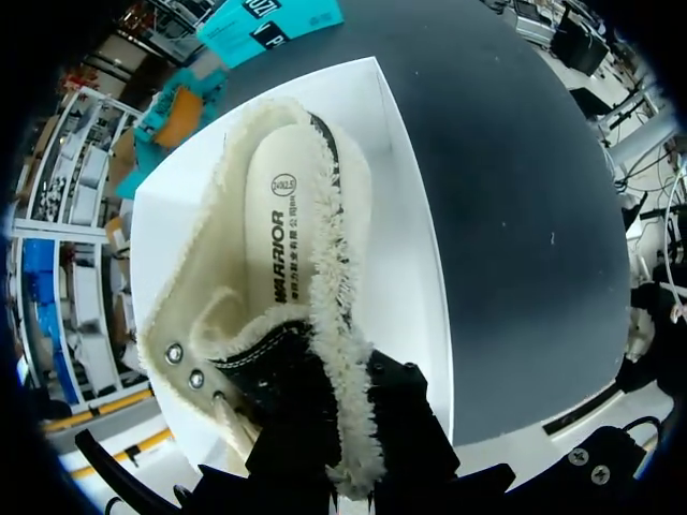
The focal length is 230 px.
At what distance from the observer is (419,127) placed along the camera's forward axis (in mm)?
235

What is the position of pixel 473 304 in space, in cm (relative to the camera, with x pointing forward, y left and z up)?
(21.5, -13.3, -4.3)

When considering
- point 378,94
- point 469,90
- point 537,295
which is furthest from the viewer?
point 469,90

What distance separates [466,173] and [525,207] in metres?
0.084

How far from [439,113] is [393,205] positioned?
0.148 m

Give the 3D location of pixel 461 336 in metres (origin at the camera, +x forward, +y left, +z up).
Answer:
(0.216, -0.121, -0.079)

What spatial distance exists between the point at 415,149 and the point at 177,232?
315 millimetres

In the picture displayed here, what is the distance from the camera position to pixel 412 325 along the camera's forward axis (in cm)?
22.8

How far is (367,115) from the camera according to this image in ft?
0.552

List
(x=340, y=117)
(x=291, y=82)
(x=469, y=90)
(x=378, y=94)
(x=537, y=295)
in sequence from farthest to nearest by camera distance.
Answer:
(x=469, y=90), (x=537, y=295), (x=340, y=117), (x=378, y=94), (x=291, y=82)

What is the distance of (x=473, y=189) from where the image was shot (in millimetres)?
219

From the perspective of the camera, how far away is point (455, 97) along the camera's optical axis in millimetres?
222

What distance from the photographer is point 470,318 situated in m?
0.215

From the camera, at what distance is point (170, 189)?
209 mm

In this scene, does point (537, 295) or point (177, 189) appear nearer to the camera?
point (537, 295)

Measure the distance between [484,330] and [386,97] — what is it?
24.6 cm

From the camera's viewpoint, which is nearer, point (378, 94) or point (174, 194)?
point (378, 94)

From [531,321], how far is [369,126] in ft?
0.909

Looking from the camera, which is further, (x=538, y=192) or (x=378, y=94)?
(x=538, y=192)

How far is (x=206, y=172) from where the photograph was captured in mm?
206

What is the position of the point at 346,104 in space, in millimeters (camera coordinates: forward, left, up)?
(150, 3, 128)

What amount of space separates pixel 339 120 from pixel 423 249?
15.0cm

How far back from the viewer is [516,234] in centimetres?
20.5
